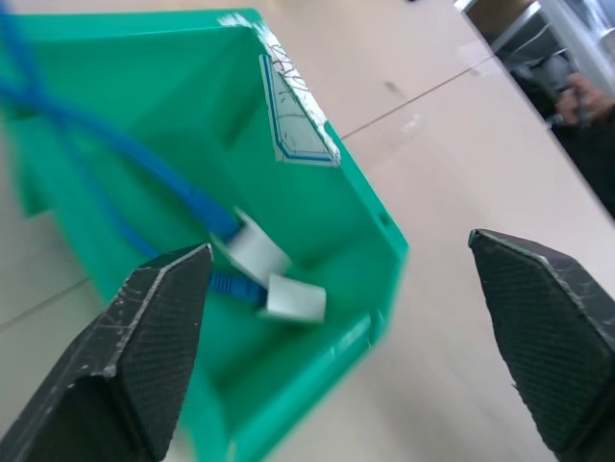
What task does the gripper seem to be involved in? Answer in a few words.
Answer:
Handling blue cables in a green bin
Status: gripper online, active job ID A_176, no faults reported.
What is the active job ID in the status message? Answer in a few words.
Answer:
A_176
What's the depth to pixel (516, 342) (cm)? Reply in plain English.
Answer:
About 7.9 cm.
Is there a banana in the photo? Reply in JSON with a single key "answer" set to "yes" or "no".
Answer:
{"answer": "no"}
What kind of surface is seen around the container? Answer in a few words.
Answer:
A pale tiled floor
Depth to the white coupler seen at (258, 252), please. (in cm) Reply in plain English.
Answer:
20.7 cm.
